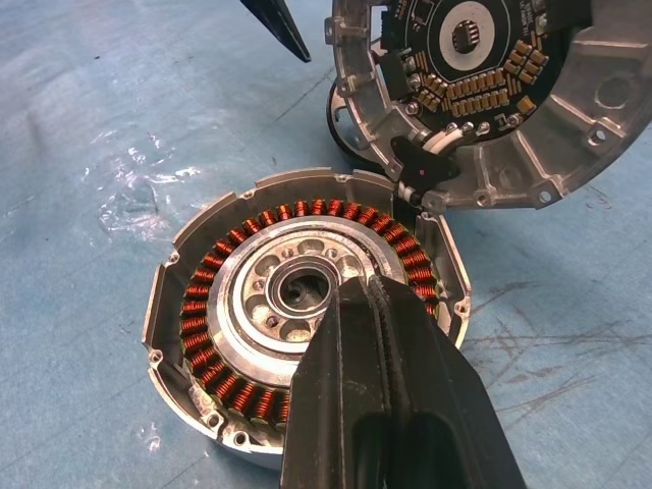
Question: Determine whether pixel (587, 364) is located at a distance greater than 62 mm from the camera. Reply YES or NO.
Answer: YES

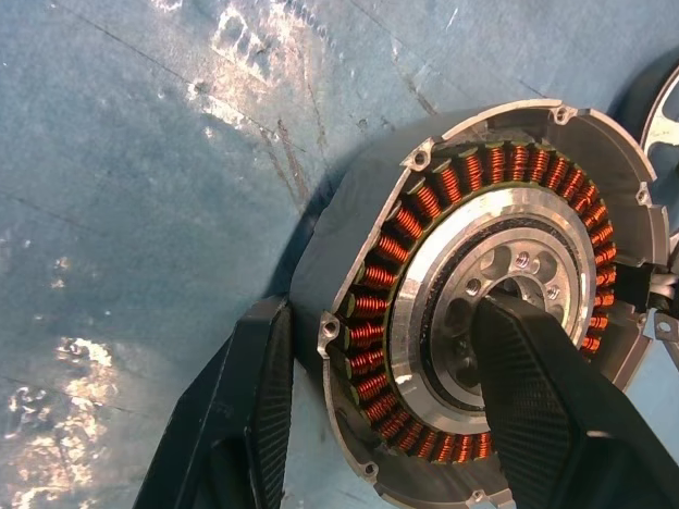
Question: Determine whether pixel (325, 277) is located at a distance greater than 140 mm from the camera. Reply YES or NO.
Answer: NO

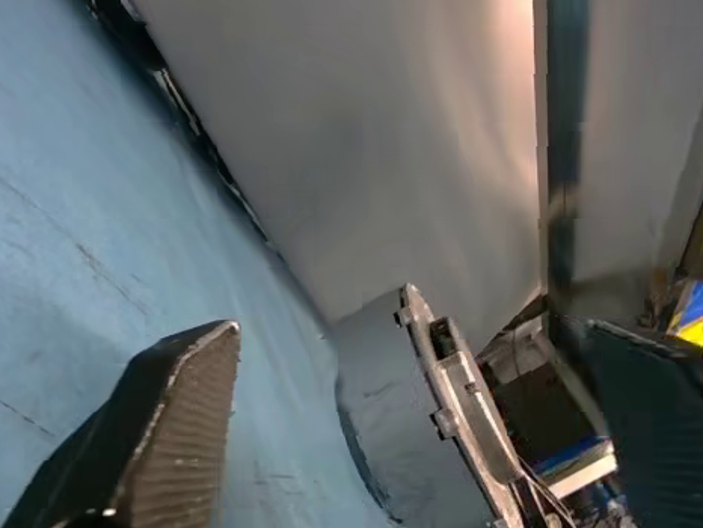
Question: Determine whether pixel (130, 252) is located at a distance greater than 600 mm from the camera. Reply YES or NO.
Answer: NO

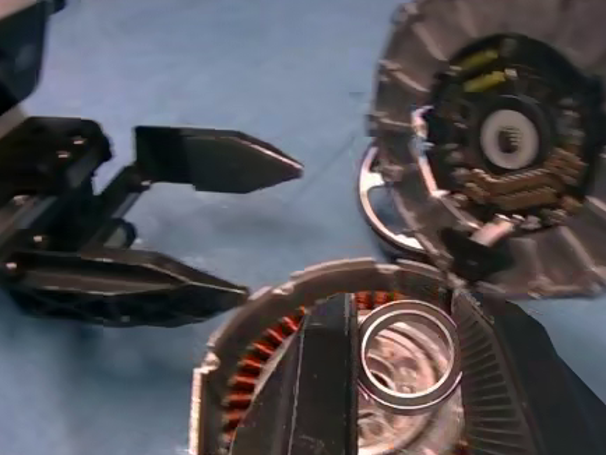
Question: Determine whether pixel (243, 184) is located at a distance greater than 140 mm from the camera. Reply YES or NO.
Answer: YES

